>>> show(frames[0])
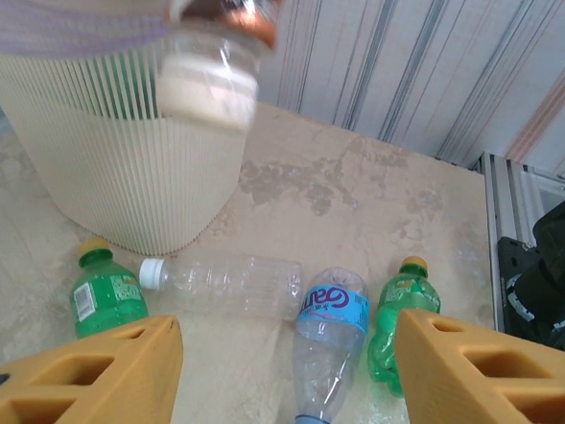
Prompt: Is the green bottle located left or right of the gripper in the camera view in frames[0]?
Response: left

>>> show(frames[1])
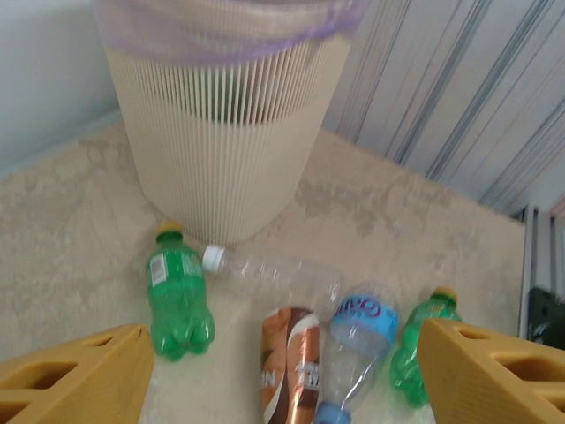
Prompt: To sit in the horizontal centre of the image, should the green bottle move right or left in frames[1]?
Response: right

